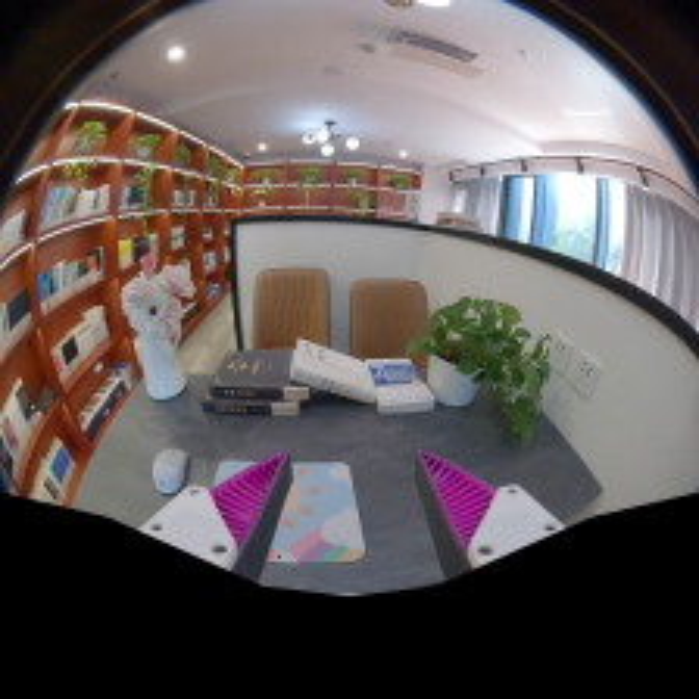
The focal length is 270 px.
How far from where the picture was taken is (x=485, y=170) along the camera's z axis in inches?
110.15

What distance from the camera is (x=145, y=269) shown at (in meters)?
0.442

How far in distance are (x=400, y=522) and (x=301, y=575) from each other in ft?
0.607

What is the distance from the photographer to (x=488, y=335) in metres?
0.516

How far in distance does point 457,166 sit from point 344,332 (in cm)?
372.7

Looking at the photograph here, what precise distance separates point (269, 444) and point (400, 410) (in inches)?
12.27

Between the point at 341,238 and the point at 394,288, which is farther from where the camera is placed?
the point at 341,238

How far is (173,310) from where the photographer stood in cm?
50.8

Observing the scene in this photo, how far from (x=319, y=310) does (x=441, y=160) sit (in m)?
3.583

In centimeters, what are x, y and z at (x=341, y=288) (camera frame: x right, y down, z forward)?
(-5.0, -35.1, 157.3)

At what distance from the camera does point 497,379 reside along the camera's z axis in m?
0.559

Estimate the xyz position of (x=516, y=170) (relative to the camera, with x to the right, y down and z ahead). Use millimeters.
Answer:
(1982, -2130, 2232)

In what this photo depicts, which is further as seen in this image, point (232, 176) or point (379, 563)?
point (232, 176)

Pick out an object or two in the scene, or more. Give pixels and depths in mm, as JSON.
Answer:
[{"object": "white mouse", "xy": [170, 469], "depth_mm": 374}, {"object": "potted plant", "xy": [485, 344], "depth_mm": 508}, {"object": "grey counter", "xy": [407, 444], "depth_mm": 543}, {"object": "open book", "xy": [338, 372], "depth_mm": 647}]

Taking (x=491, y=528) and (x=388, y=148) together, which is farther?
(x=388, y=148)

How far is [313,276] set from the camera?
4.624 feet

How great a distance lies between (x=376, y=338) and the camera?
1262mm

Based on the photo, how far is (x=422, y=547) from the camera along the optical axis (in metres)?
0.330
